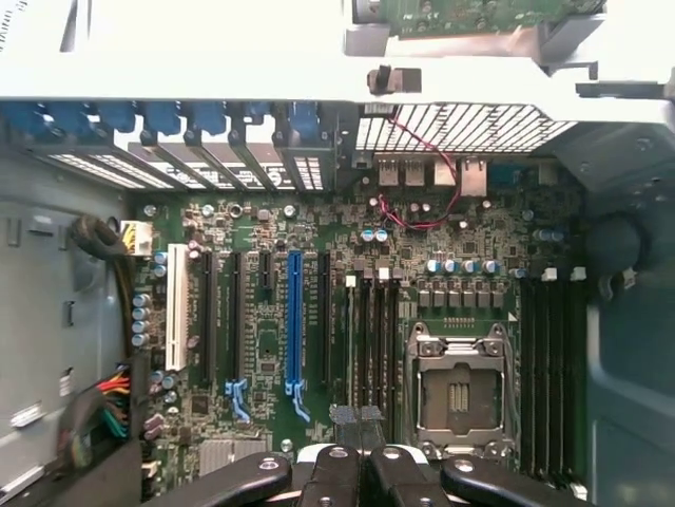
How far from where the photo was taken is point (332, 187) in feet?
0.924

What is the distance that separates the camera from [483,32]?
297 millimetres

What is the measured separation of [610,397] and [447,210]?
6.43 inches

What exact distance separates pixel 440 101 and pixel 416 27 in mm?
176

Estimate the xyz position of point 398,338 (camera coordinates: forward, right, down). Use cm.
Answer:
(29.4, 4.3, 5.7)

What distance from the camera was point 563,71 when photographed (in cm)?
32.0

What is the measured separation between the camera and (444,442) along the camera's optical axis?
0.286 m

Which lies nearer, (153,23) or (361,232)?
(361,232)

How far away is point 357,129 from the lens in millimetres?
221

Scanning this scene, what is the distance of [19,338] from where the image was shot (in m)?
0.199

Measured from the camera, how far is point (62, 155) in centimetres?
20.5

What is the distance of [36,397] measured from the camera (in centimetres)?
21.1

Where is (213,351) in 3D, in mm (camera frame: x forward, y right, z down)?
(291, -86, 65)

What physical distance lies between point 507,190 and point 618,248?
0.079 metres

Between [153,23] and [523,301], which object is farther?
[153,23]

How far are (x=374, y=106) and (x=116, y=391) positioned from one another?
0.233 m

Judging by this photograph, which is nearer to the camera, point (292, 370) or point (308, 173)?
point (308, 173)

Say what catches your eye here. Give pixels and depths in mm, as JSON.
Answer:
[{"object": "processor socket", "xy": [459, 396], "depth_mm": 290}]
